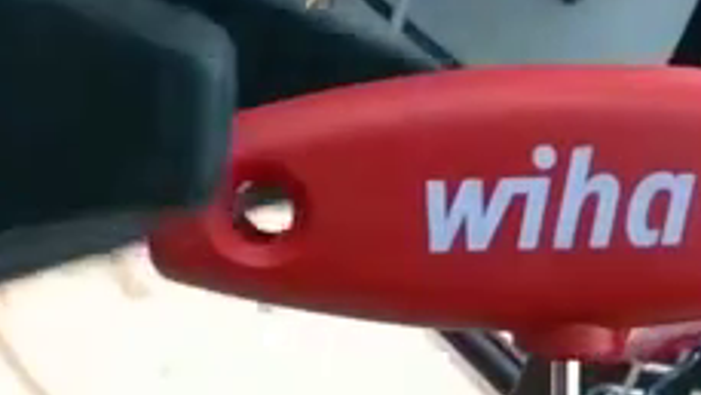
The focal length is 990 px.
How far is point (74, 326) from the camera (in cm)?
56.1
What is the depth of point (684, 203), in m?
0.090
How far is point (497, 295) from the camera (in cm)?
9.2
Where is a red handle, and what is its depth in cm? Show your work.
Location: (537, 203)
Endpoints: (561, 68), (561, 332)
Apparent size = 332 - 68 = 264 px
Physical size ≈ 2.5 cm
Distance = focal length · physical size / apparent size = 990 · 2.5 / 264 = 9.4 cm
